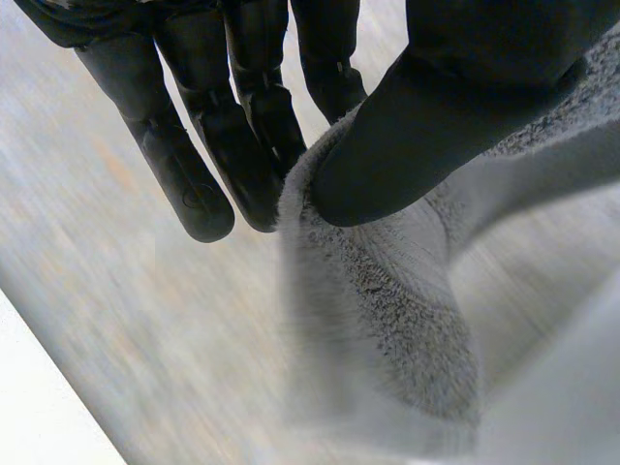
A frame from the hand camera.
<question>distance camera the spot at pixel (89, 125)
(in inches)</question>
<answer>21.9 in</answer>
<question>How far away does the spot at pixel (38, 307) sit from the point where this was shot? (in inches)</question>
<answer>20.7 in</answer>
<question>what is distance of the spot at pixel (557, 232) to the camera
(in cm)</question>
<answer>58.4 cm</answer>
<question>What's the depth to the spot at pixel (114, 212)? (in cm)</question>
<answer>54.3 cm</answer>
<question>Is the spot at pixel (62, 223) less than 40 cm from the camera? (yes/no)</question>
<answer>no</answer>
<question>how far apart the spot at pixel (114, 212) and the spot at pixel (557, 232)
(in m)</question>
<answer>0.665 m</answer>
